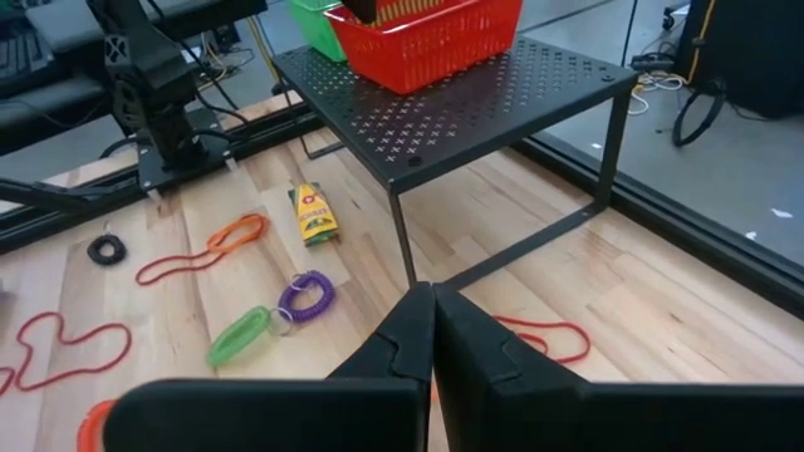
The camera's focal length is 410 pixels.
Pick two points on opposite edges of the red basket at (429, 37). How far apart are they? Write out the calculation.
Real size ≈ 15.1 cm
Edge pixels: (342, 47), (509, 47)
Apparent size = 509 − 342 = 167 px
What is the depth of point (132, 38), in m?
0.44
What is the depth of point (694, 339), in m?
0.29
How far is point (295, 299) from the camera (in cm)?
37.4
